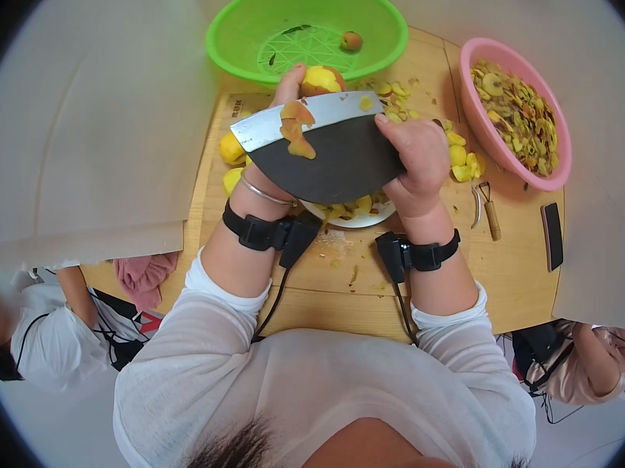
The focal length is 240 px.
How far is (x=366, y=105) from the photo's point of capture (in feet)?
0.663

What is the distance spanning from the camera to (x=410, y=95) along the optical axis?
371mm

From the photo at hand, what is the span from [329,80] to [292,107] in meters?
0.057

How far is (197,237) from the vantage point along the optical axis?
36.8cm

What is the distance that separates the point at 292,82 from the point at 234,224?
0.512 ft

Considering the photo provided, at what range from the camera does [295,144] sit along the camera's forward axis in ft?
0.542

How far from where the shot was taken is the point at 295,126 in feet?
0.541

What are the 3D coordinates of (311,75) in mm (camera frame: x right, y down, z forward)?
(-2, -148, 187)

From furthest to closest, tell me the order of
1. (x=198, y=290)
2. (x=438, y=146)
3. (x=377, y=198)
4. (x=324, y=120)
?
1. (x=377, y=198)
2. (x=198, y=290)
3. (x=438, y=146)
4. (x=324, y=120)

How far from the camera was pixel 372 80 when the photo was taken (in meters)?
0.371

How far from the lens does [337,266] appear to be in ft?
1.149

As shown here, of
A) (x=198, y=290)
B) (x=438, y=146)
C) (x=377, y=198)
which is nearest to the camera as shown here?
(x=438, y=146)

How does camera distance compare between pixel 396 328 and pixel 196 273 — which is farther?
pixel 396 328

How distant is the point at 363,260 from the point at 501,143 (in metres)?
0.300

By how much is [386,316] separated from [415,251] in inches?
5.32

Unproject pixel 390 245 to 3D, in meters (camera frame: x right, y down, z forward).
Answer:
(0.102, 0.015, 0.304)

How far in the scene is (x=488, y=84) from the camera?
0.980ft

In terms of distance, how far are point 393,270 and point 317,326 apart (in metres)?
0.150

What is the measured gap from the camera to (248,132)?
0.151m

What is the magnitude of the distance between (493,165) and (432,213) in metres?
0.265

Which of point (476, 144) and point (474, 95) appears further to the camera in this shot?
point (476, 144)

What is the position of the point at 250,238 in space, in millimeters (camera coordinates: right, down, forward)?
(-66, 5, 248)
